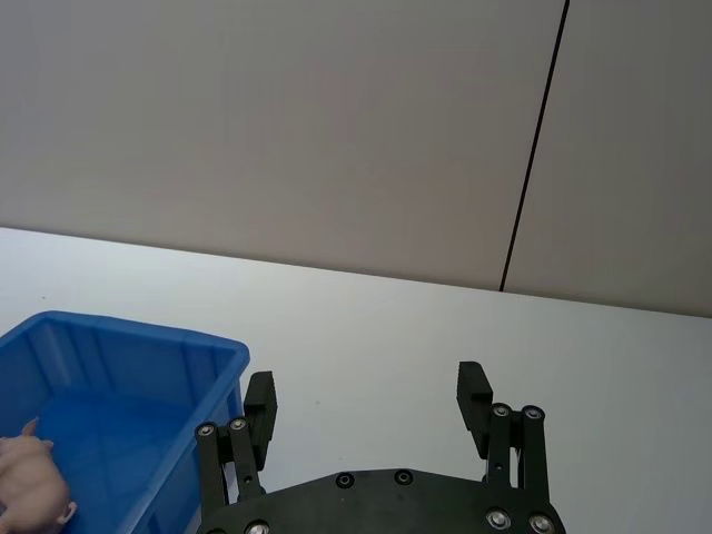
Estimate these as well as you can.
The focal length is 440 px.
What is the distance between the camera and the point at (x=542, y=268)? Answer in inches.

Close to 19.9 inches.

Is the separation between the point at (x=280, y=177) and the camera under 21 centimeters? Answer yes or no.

No.

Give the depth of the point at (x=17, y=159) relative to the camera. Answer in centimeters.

Estimated at 57.3 centimeters.

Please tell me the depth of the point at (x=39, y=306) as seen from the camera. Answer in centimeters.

Maybe 46.5 centimeters.

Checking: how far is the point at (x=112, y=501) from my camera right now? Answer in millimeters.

I'd say 284 millimeters.

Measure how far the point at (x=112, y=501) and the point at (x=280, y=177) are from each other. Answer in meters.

About 0.355 meters, straight-line.

